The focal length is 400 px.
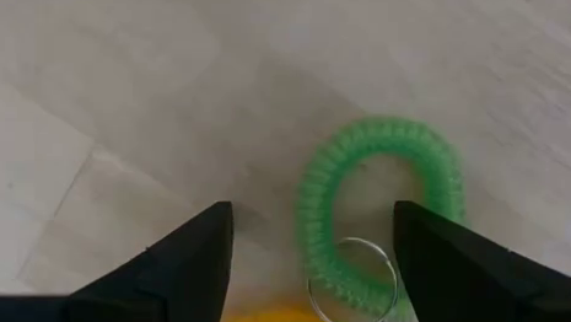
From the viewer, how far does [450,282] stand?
79 mm

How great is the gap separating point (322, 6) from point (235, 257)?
0.071m

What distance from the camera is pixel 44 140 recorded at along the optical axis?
0.108 meters

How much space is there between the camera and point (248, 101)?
0.105m

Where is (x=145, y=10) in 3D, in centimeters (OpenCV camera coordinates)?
(-3.7, -4.0, 10.3)

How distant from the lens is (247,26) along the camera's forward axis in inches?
4.04

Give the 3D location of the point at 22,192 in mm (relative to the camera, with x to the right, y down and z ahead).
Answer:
(-75, 9, 110)

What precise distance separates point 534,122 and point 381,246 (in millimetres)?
50

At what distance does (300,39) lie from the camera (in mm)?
103

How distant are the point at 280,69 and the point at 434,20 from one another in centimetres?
4.1

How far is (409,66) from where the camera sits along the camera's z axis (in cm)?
10.2

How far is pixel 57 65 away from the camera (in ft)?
0.346

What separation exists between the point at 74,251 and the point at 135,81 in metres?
0.051

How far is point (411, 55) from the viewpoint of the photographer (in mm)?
102

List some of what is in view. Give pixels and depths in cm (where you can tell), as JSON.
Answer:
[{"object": "metal ring", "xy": [350, 285]}, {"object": "green keychain", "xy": [380, 214], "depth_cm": 10.7}]
